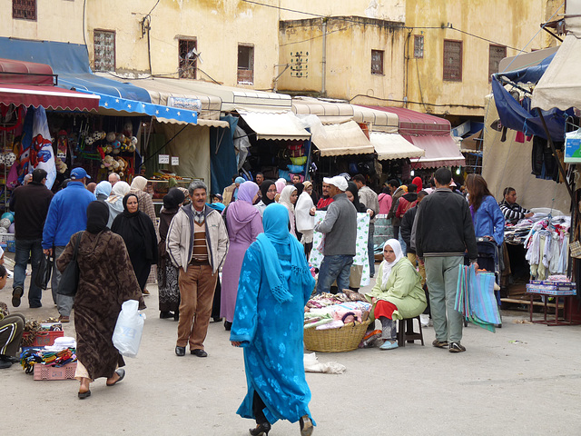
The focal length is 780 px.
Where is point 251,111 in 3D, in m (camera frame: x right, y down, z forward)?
(-0.98, -2.63, 19.36)

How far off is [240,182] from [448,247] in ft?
21.0

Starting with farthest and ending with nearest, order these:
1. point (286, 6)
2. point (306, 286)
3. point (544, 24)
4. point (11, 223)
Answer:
point (286, 6) > point (11, 223) > point (544, 24) > point (306, 286)

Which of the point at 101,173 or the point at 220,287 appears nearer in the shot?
the point at 220,287

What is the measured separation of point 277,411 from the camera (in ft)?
17.0

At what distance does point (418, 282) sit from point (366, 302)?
2.03 ft

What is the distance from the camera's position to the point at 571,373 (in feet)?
23.8

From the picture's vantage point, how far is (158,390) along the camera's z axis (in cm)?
662

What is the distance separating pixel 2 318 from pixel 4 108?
27.3 feet

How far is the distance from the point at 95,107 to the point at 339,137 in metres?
7.96

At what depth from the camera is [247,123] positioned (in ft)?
61.3

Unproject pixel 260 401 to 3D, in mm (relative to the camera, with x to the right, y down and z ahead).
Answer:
(-204, 1229, 5266)

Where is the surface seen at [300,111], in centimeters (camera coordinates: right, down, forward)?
(26, -288, 2116)

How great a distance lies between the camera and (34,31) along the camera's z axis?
18.4 m

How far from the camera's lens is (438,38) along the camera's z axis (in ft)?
95.3

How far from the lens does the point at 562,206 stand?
13500mm

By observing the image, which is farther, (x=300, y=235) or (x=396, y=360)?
(x=300, y=235)

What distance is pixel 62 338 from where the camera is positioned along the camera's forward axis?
7.28m

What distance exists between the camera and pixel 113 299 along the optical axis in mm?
6461

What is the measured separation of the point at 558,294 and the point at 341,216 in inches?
116

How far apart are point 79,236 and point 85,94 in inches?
317

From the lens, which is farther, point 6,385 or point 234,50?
point 234,50

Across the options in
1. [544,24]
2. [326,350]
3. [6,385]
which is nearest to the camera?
[6,385]
